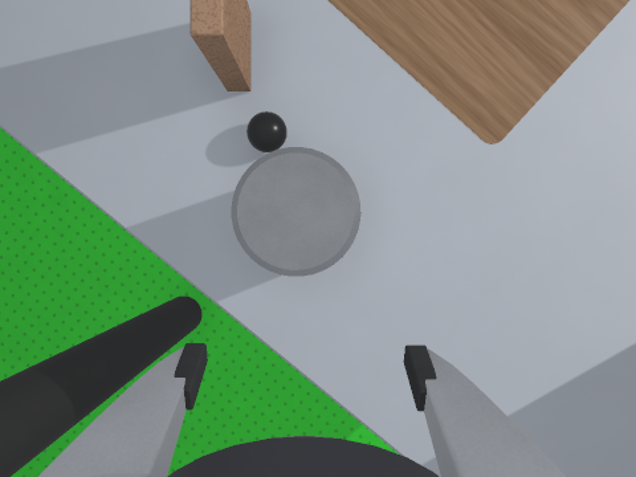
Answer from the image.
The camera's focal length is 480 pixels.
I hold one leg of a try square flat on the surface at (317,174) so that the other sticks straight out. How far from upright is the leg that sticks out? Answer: 0 degrees
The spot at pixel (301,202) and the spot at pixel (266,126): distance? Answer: 0.103 m
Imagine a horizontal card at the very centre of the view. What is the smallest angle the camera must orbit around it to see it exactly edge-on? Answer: 89 degrees
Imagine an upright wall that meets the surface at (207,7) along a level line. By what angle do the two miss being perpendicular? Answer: 0 degrees
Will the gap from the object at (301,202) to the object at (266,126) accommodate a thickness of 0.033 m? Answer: no
